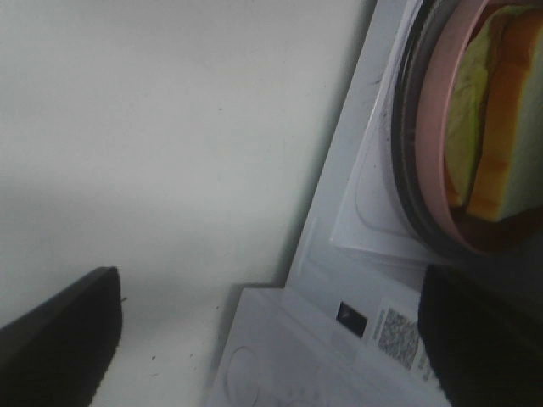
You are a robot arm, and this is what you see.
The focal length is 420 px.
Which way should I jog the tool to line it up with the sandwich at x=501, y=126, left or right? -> Pretty sure it's right.
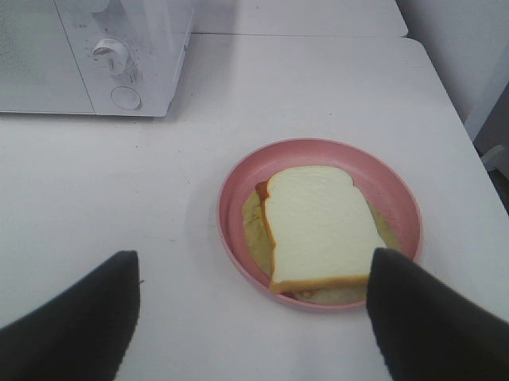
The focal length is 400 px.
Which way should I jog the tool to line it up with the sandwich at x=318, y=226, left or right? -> Pretty sure it's right.
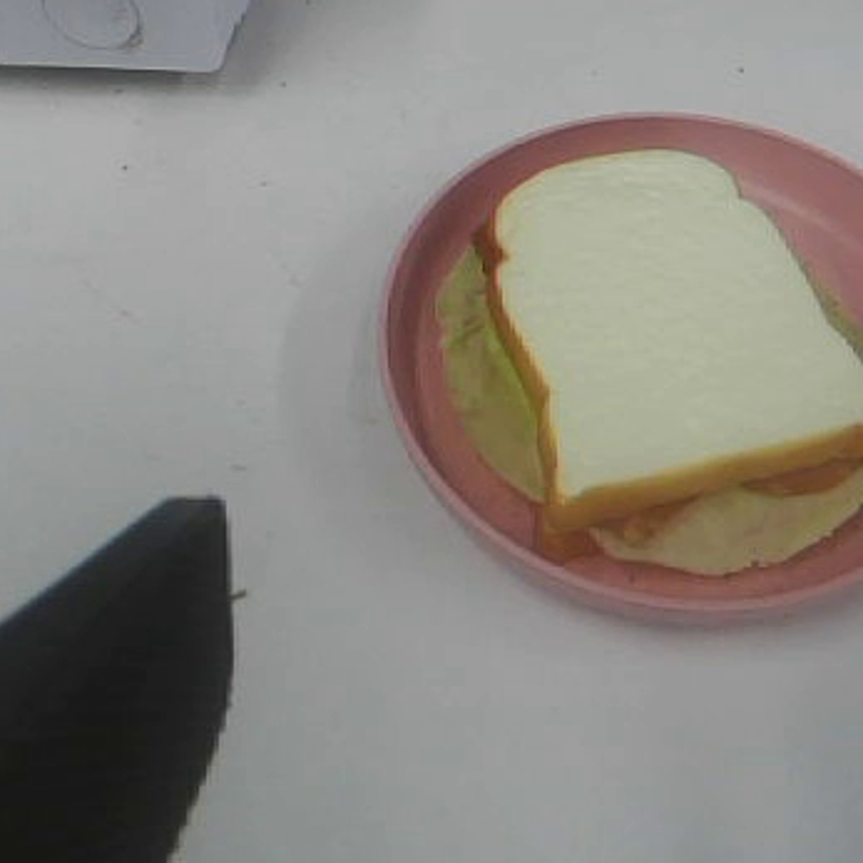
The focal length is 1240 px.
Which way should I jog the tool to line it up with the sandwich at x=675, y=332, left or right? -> Pretty sure it's right.
